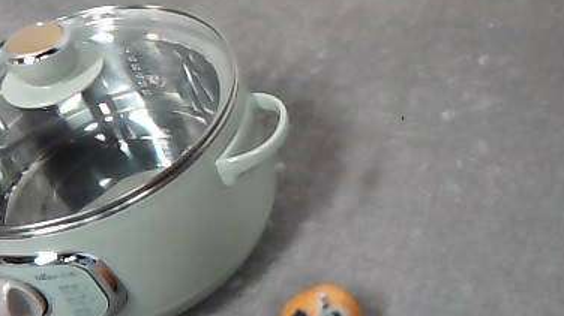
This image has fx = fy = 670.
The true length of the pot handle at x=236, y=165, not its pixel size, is 6.7 centimeters.
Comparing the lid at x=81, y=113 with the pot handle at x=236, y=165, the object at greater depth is the lid.
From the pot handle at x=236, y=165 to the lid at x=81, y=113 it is 19.9 centimeters.
